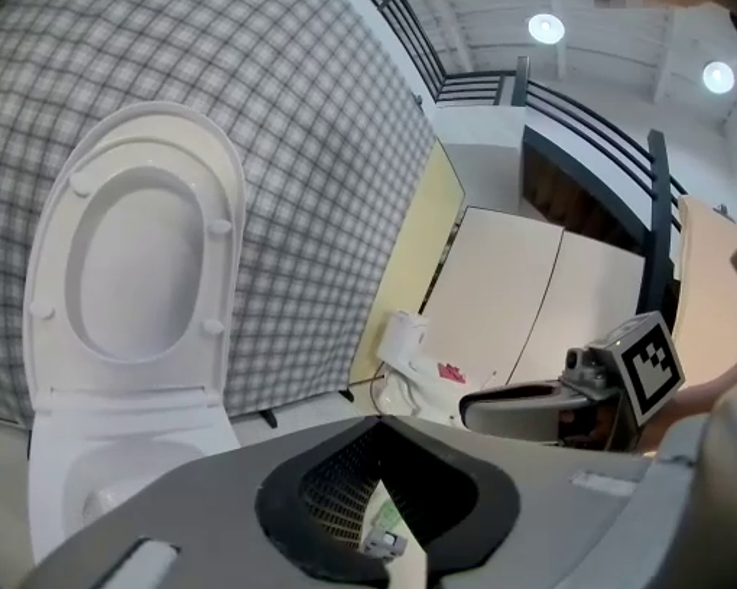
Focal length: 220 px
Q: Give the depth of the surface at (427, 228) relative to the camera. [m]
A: 1.424 m.
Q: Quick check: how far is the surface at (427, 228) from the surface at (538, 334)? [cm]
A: 112.3 cm.
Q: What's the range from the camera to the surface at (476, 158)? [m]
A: 2.007 m.
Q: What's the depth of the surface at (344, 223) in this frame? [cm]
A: 88.2 cm.
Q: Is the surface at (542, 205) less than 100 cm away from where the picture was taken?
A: Nope.
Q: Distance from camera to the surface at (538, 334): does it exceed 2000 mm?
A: Nope.
